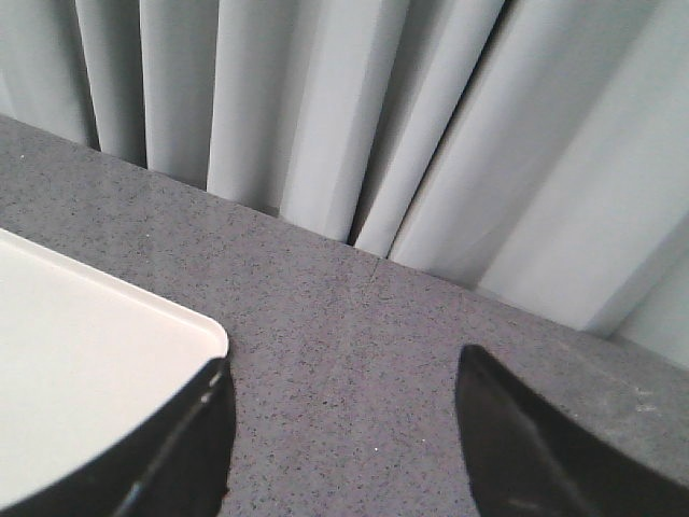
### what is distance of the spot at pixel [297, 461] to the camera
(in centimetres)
43 centimetres

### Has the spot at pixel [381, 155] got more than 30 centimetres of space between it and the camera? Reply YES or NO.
YES

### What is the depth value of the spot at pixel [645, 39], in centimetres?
46 centimetres

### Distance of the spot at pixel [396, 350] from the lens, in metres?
0.54 metres

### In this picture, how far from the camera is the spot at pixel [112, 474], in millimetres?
71 millimetres

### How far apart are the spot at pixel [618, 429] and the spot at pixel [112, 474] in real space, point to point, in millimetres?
559 millimetres

